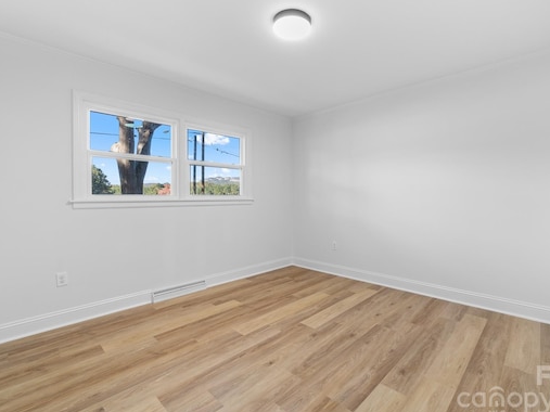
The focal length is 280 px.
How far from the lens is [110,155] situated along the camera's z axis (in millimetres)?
3078

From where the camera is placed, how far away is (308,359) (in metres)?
2.03

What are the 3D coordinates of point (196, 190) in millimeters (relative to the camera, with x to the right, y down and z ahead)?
(-1012, -217, 3809)

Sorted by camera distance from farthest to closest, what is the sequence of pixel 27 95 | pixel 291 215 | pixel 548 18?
pixel 291 215, pixel 27 95, pixel 548 18

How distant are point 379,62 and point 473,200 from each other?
1.77 meters

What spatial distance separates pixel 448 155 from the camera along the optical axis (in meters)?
2.98

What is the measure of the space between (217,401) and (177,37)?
276cm

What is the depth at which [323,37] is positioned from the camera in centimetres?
232

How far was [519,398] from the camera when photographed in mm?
1512

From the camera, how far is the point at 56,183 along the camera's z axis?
2762mm

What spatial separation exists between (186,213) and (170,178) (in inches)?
18.2

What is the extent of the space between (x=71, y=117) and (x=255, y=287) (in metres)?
2.68

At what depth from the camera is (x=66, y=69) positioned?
110 inches

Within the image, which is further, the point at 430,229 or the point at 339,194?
the point at 339,194

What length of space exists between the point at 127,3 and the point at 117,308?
2.76 m

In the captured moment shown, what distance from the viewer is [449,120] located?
296 centimetres

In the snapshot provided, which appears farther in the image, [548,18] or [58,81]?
[58,81]

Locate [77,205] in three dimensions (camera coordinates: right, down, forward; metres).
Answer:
(-1.87, -0.01, 2.87)

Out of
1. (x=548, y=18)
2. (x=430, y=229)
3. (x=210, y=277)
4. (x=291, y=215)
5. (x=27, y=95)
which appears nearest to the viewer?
(x=548, y=18)

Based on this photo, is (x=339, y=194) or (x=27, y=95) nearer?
(x=27, y=95)

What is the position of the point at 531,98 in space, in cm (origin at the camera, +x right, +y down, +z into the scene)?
(246, -104, 240)

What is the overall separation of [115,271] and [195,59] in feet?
7.65

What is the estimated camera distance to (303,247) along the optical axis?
4706 millimetres
